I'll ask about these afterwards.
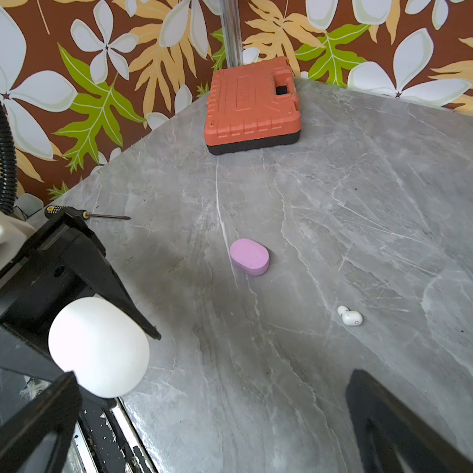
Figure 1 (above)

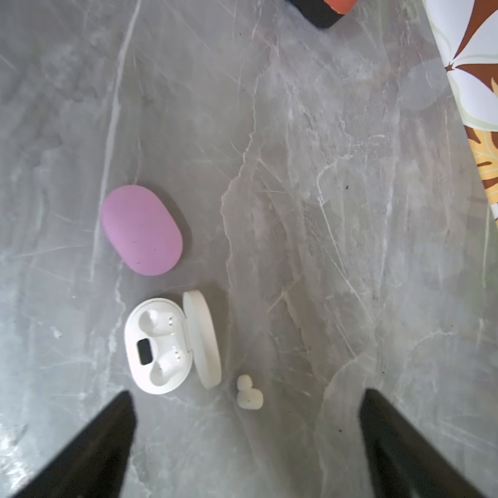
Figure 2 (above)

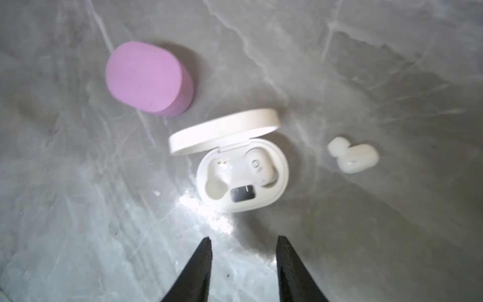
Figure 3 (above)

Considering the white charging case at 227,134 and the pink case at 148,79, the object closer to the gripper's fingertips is the white charging case.
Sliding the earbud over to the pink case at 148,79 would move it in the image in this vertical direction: up.
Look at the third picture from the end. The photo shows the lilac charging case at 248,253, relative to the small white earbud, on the left.
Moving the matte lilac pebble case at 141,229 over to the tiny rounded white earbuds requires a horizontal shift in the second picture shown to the right.
